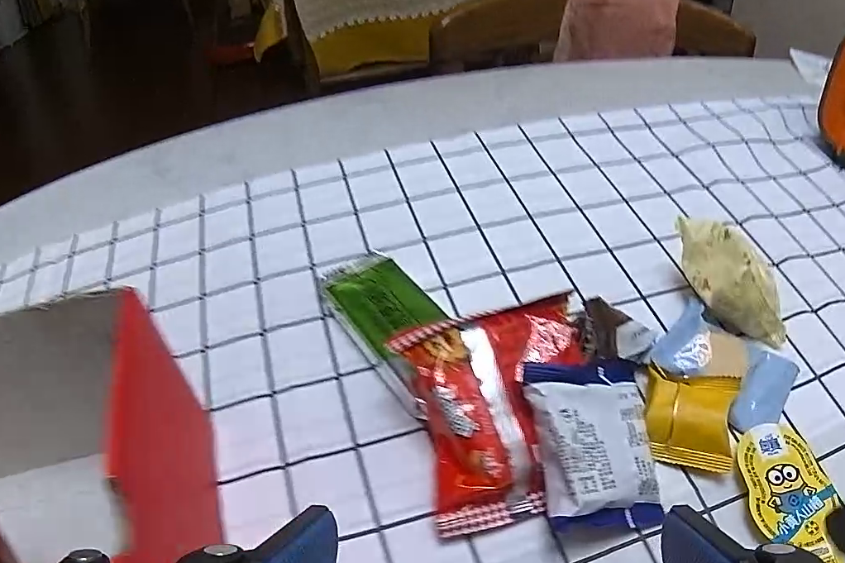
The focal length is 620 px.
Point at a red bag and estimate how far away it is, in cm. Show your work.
Location: (467, 363)
Endpoints: (477, 317), (523, 517)
Size in pixels = √((523 − 477)² + (517 − 317)²) = 205 px
Actual size ≈ 9.7 cm
Depth = focal length × actual size ÷ size in pixels = 620 × 9.7 ÷ 205 = 29.3 cm
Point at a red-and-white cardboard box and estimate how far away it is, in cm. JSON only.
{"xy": [59, 418], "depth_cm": 26.2}
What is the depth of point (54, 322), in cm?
22.2
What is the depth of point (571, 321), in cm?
30.7
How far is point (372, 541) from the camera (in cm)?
27.8
